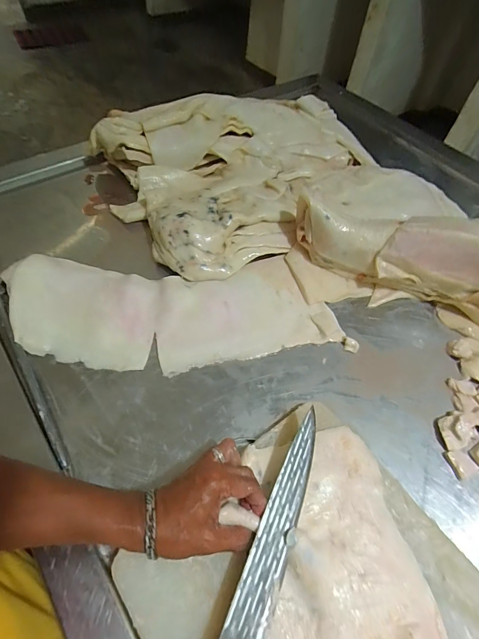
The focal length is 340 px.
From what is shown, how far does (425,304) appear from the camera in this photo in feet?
1.85

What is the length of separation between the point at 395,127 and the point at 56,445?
3.081ft

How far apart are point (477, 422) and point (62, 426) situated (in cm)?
52.0

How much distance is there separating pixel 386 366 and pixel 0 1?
2643 mm

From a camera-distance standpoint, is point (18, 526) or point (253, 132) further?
point (253, 132)

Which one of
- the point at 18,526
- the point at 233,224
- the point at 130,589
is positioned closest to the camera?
the point at 18,526

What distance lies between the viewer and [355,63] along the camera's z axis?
1693 mm

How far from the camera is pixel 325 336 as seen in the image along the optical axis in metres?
0.52

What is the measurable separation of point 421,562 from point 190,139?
727 mm

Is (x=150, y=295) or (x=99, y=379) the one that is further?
(x=150, y=295)

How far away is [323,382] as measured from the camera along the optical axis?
484mm

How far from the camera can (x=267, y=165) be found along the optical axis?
0.69 meters

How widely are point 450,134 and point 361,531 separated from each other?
175.5 centimetres

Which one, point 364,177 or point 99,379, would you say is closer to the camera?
point 99,379

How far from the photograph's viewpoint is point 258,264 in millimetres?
584

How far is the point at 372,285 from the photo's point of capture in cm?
57.1

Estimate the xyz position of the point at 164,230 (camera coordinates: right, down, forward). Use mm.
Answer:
(-119, -141, 544)

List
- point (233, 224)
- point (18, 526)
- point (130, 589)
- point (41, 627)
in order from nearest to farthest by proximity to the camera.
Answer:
point (18, 526) → point (130, 589) → point (41, 627) → point (233, 224)

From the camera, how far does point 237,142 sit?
0.67m

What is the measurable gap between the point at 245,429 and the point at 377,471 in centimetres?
16.4

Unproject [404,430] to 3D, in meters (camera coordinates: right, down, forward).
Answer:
(0.218, 0.146, 0.452)

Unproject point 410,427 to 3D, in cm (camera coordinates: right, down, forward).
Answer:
(22.7, 14.3, 45.4)

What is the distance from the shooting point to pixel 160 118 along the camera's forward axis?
636 mm
